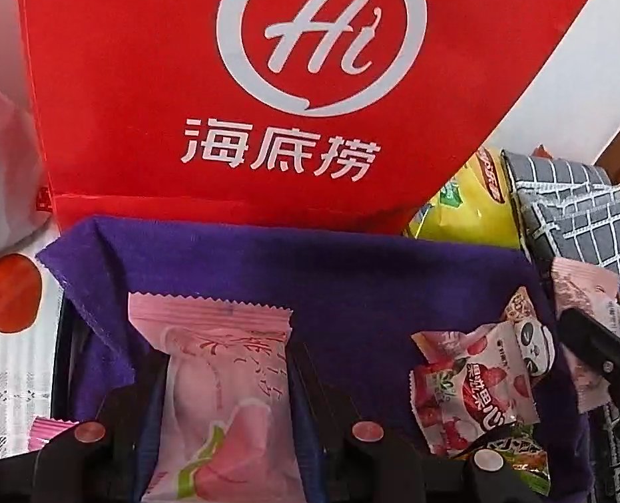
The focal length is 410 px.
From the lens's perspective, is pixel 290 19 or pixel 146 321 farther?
pixel 290 19

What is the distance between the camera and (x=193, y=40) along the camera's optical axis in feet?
0.425

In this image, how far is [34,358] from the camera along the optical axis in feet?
0.558

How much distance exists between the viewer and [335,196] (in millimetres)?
223

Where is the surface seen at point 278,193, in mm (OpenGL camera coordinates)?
(-16, 30, -212)

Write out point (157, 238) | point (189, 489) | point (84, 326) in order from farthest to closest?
1. point (157, 238)
2. point (84, 326)
3. point (189, 489)

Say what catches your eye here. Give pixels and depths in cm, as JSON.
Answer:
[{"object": "red paper bag", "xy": [268, 22], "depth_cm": 13.1}, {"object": "strawberry packet", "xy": [474, 388], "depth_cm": 20.9}, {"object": "pink peach-print candy packet", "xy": [224, 421], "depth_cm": 8.9}]

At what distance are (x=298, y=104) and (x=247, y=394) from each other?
121 millimetres

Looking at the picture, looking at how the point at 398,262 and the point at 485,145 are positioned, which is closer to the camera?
the point at 398,262

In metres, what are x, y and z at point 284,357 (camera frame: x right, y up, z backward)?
(-0.007, -0.029, -0.110)

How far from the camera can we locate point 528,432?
0.672 feet

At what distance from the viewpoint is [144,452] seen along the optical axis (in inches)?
2.78

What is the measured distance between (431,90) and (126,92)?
0.132 meters

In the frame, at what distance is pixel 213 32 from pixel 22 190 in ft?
0.476

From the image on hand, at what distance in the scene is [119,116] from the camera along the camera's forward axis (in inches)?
5.81

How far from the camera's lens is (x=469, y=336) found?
0.232 m

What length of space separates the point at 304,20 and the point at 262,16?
0.015 metres

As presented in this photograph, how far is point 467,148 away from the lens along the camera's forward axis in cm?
21.2
